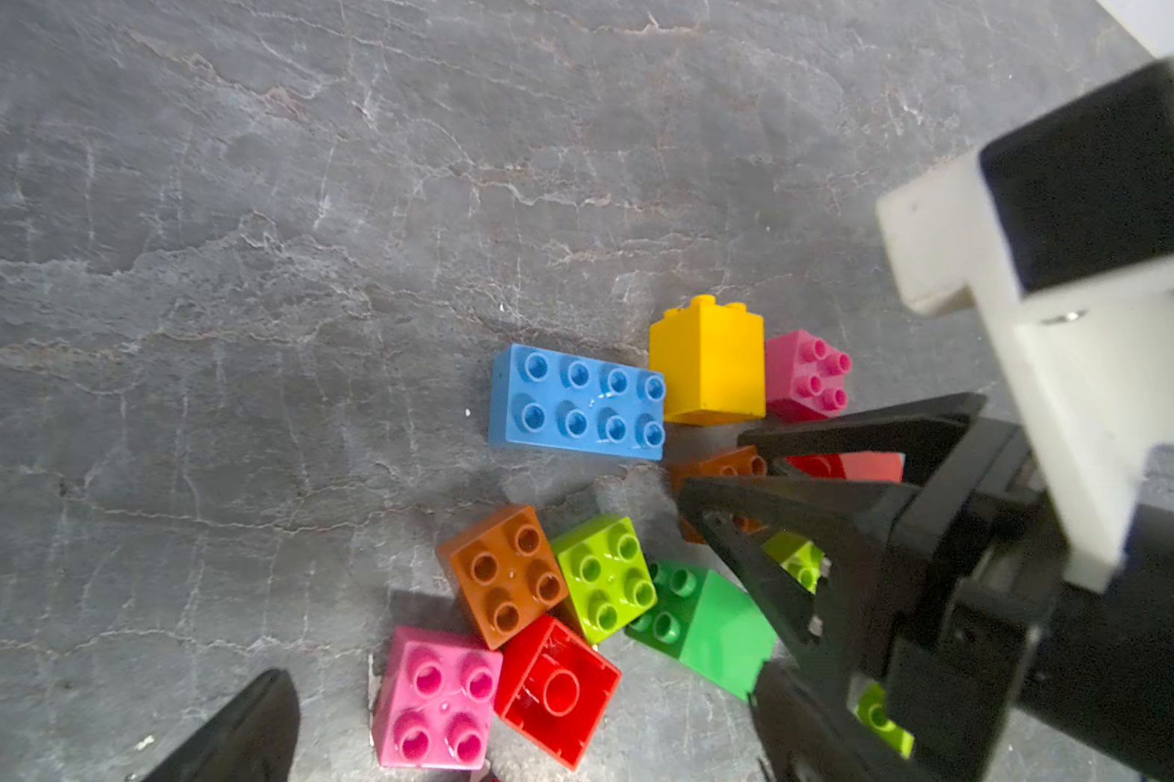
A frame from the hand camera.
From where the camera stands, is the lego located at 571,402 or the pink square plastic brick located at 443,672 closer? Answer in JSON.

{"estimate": "pink square plastic brick"}

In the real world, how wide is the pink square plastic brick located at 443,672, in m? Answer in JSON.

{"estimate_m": 0.034}

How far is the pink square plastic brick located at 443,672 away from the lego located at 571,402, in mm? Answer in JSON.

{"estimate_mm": 89}

